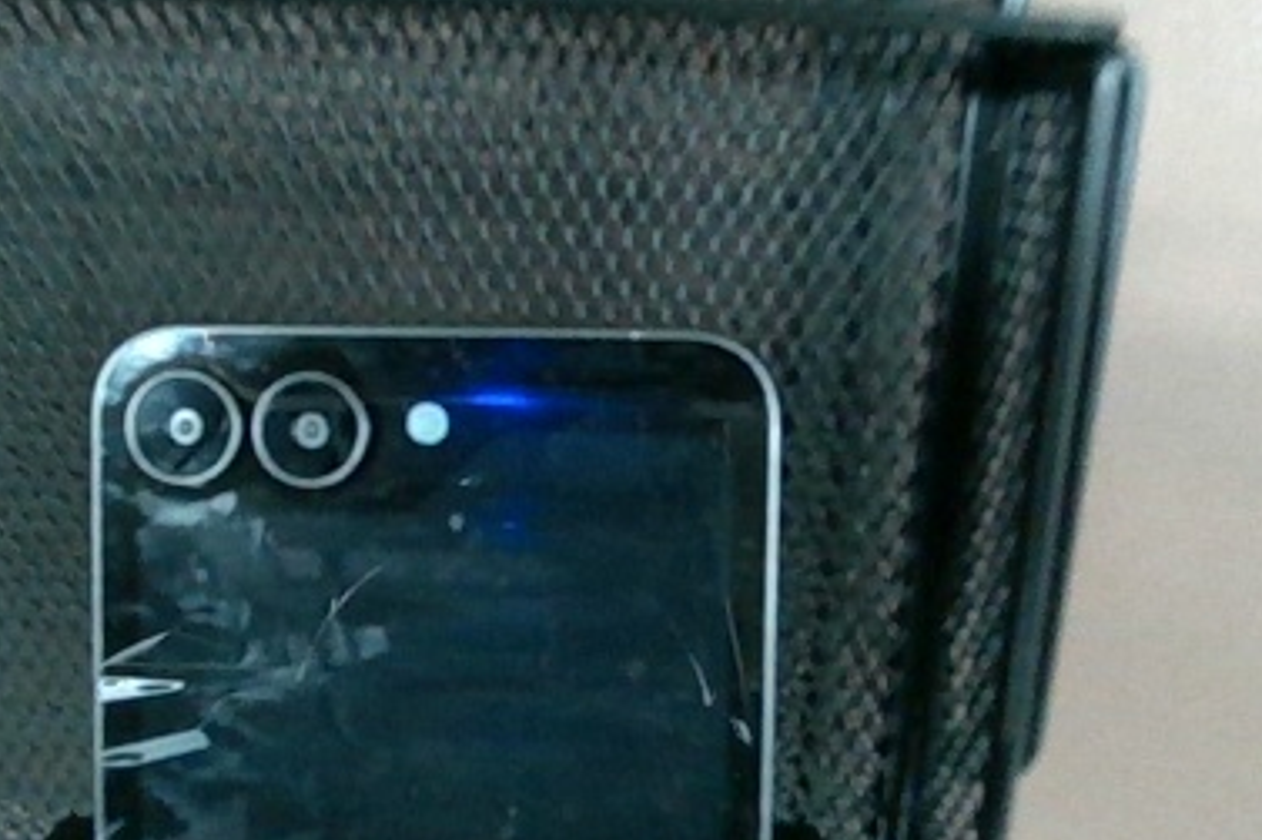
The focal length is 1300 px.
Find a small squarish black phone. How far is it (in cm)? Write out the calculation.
Pixel: (433, 667)
Edge pixels: (99, 702), (775, 710)
Apparent size = √((775 - 99)² + (710 - 702)²) = 676 px
Physical size ≈ 7.6 cm
Depth = focal length × physical size / apparent size = 1300 × 7.6 / 676 = 14.6 cm
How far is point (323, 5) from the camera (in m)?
0.135
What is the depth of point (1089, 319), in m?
0.134
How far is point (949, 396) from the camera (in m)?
0.151
